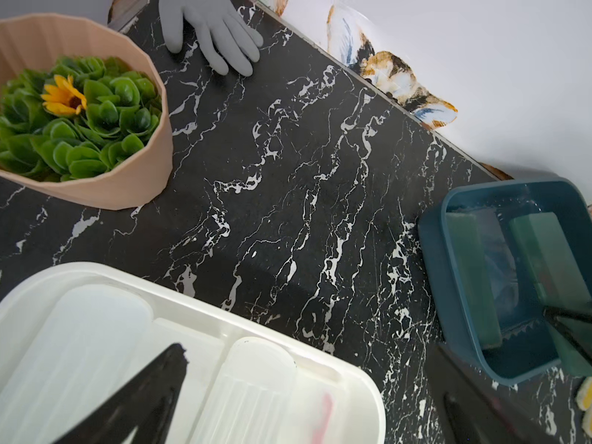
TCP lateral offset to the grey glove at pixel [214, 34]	Left: 13.3 cm
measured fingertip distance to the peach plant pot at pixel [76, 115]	22.7 cm
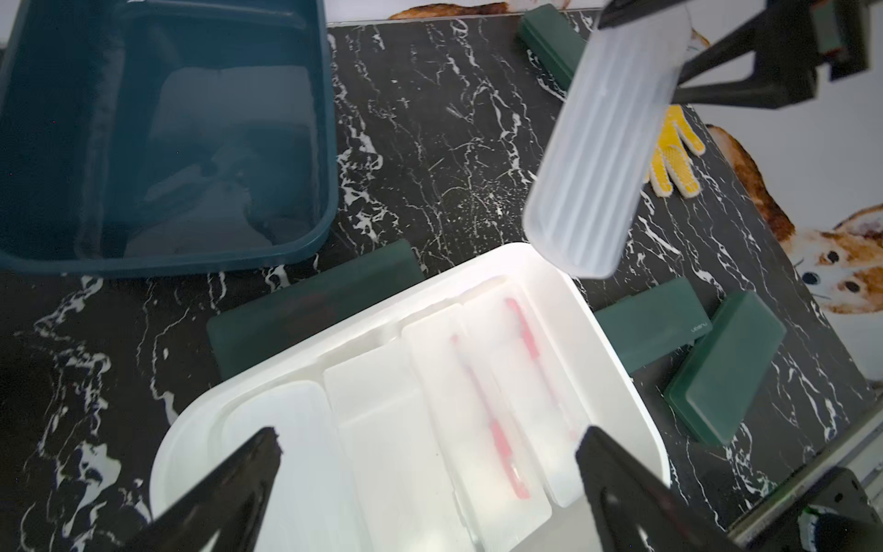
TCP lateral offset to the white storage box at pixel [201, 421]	Left: 15.6 cm
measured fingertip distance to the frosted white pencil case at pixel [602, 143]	18.7 cm
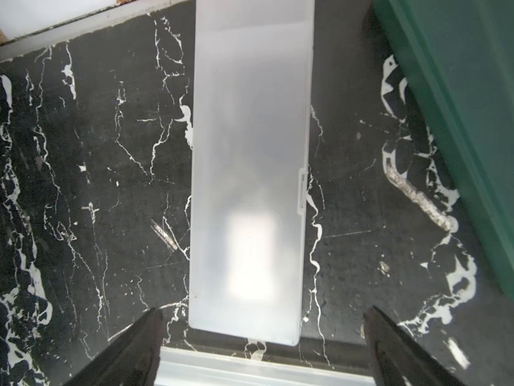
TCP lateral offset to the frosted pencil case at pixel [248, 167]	Left: 1.2 cm
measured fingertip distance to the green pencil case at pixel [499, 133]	14.4 cm
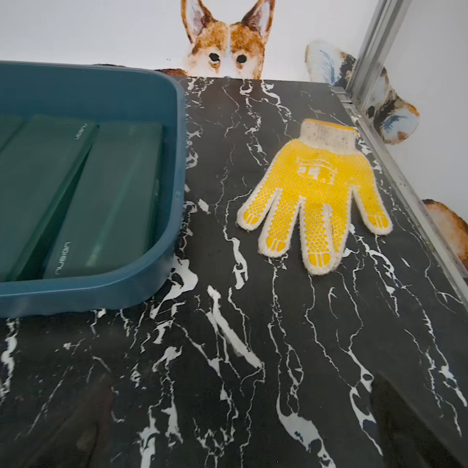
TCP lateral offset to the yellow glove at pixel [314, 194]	Right: 7.9 cm
